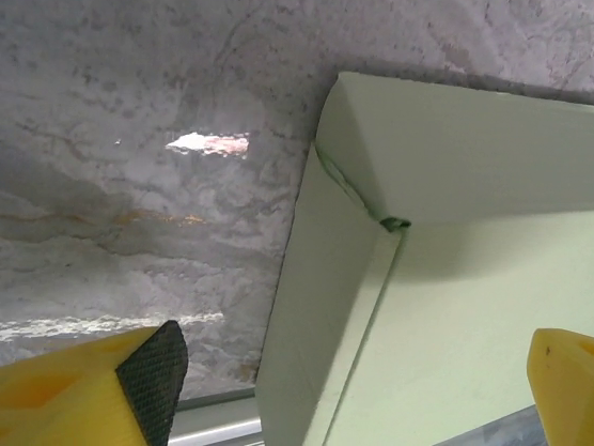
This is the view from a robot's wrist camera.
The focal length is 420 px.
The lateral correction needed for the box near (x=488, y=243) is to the right.
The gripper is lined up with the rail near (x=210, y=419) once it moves 2 inches left and 3 inches down.
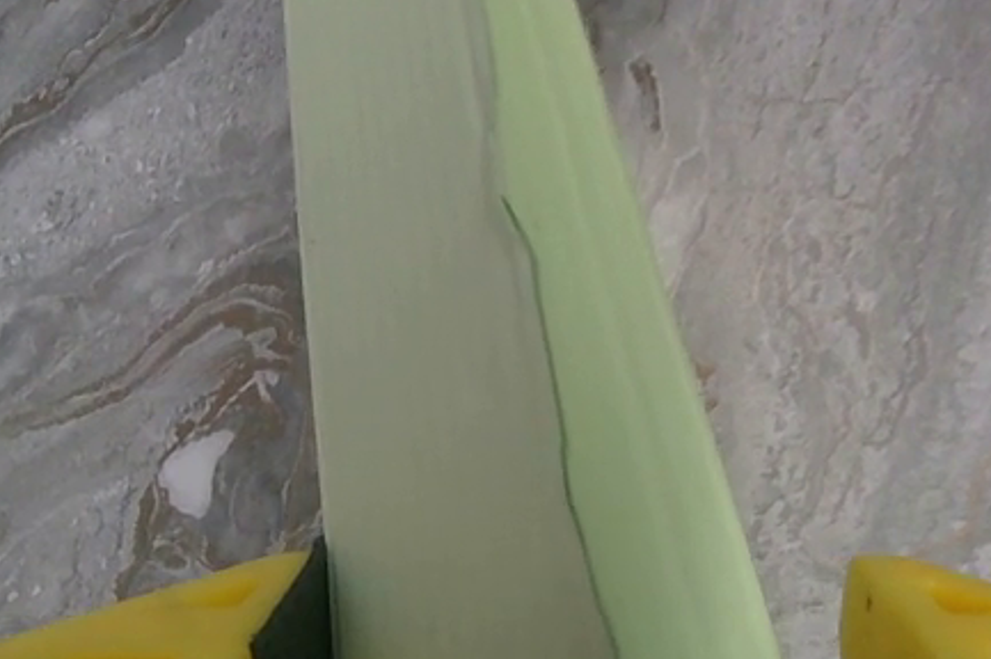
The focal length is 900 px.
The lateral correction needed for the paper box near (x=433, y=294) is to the left.
